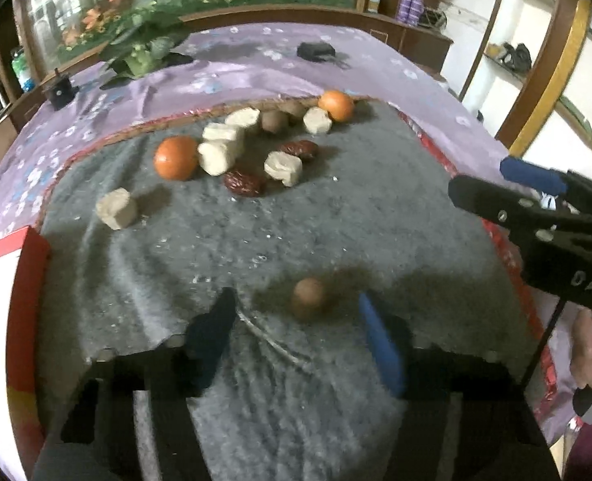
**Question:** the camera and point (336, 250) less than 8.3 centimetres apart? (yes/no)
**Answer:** no

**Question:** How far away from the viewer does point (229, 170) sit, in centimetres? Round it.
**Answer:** 16 centimetres

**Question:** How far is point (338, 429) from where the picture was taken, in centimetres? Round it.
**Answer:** 10 centimetres

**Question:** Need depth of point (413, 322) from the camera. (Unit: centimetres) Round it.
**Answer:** 13 centimetres

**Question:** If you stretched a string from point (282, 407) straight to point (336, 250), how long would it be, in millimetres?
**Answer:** 94 millimetres

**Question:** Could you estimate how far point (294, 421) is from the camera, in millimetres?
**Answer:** 98 millimetres

